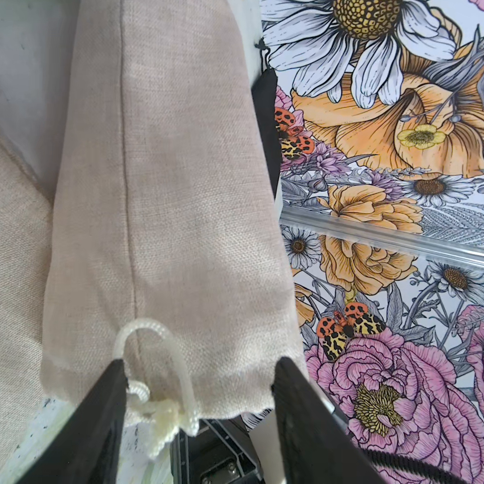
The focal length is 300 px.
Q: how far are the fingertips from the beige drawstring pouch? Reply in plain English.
Approximately 2 in.
